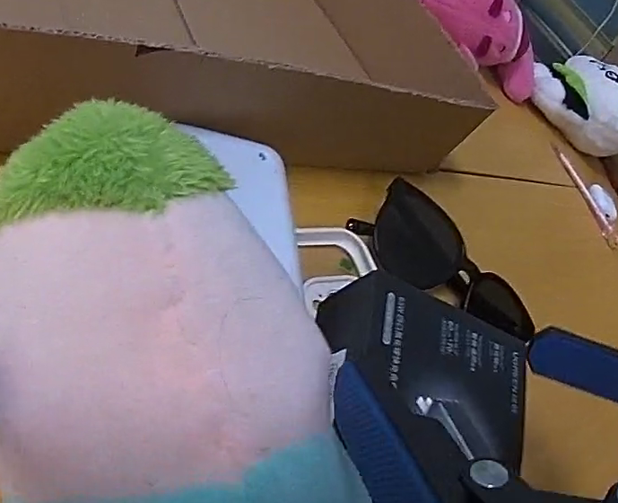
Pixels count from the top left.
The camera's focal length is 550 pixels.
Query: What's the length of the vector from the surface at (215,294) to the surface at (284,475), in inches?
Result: Approx. 1.6 inches.
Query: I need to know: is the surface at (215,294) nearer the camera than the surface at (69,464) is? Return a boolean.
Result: False
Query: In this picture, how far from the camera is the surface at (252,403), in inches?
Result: Approx. 4.2 inches.
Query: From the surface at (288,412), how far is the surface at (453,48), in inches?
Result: Approx. 13.2 inches.
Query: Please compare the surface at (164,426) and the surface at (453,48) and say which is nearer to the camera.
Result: The surface at (164,426).
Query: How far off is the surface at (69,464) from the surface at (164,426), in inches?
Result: Approx. 0.8 inches.
